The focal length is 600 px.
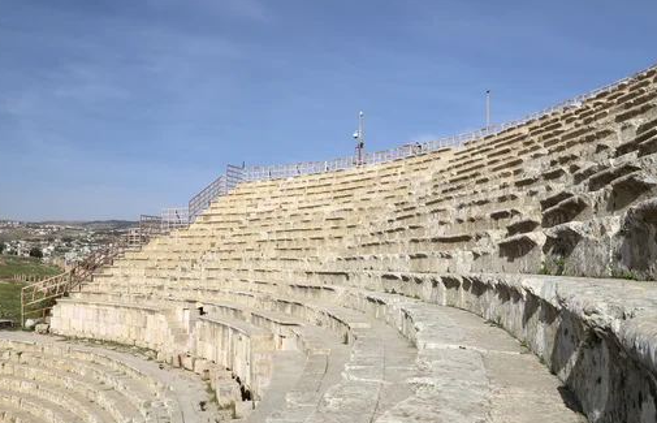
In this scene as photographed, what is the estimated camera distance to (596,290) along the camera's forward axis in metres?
3.65

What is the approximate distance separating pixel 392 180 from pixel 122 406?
14190 millimetres

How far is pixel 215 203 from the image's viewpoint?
90.6 feet

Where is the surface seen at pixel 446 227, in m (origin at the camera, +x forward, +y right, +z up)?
(13.11, 2.57, -0.34)

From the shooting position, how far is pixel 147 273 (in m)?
21.8

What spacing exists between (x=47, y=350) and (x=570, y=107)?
17.5m

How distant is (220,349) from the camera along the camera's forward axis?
13086mm

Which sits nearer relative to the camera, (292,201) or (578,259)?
(578,259)

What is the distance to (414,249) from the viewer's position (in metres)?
13.5

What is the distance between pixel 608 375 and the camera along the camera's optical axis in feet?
9.23

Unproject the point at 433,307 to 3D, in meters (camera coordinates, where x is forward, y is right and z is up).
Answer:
(8.45, 1.48, -1.35)

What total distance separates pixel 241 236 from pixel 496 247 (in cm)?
1444

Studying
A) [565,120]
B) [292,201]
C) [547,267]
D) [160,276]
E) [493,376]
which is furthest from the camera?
[292,201]

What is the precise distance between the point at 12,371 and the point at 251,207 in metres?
11.8

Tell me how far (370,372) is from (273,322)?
6432 millimetres

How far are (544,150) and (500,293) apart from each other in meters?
9.62

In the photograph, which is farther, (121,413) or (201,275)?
(201,275)

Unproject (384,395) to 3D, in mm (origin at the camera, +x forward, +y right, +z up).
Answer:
(4380, 408, -1339)

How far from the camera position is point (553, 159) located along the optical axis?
13415 mm

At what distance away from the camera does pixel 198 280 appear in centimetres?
1940

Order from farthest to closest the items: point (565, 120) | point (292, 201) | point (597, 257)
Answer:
point (292, 201) > point (565, 120) > point (597, 257)

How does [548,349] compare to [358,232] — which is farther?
[358,232]

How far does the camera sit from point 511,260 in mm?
8554
